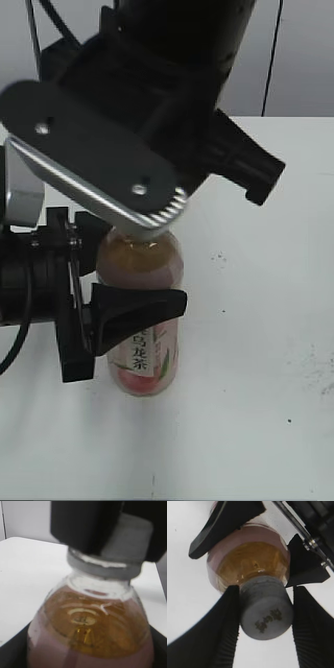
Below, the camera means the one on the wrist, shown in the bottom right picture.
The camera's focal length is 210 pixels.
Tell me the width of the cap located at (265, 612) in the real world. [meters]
Roughly 0.026 m.
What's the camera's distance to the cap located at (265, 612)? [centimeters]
Roughly 10.6 cm.
